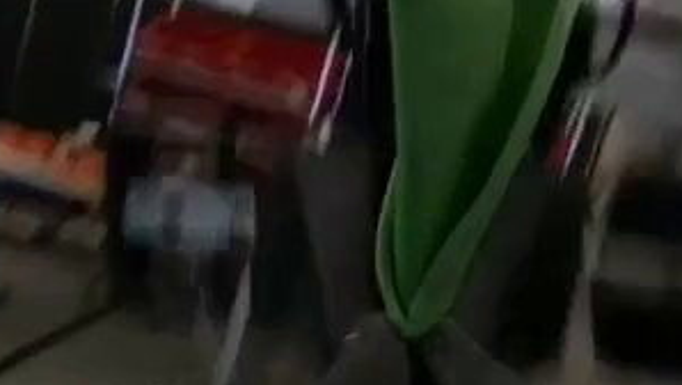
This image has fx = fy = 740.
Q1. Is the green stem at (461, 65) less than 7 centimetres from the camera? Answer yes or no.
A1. no

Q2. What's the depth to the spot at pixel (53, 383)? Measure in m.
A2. Roughly 2.841 metres.

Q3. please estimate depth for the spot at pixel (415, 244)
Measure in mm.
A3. The camera is 98 millimetres from the spot at pixel (415, 244).

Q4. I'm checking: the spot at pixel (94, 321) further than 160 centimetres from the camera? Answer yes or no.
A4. yes

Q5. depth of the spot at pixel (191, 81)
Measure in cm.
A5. Close to 429.2 centimetres.

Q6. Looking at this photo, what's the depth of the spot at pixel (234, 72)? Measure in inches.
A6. About 168.4 inches from the camera.

